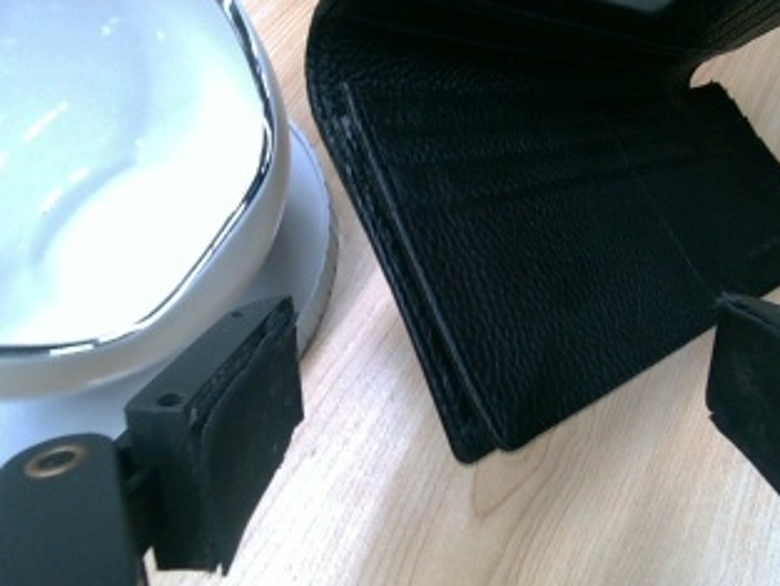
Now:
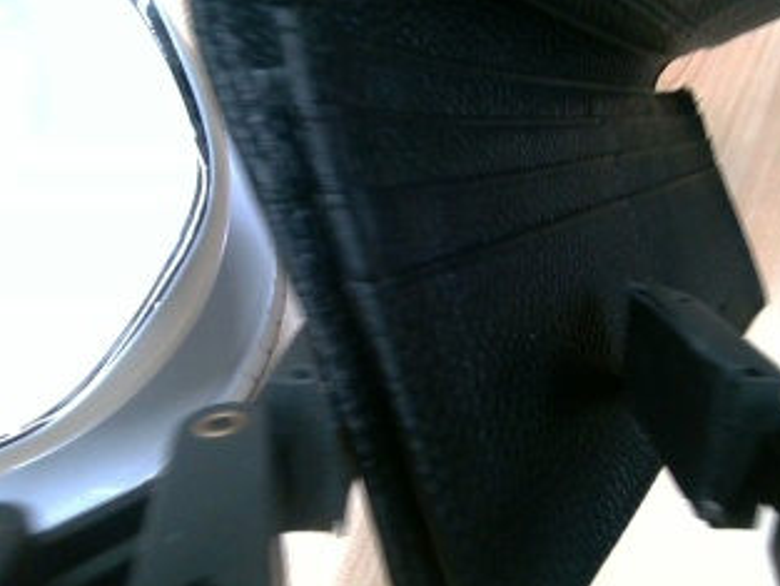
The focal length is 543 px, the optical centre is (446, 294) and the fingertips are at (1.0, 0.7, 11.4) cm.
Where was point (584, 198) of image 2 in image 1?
[585, 170]
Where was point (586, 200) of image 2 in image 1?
[588, 171]
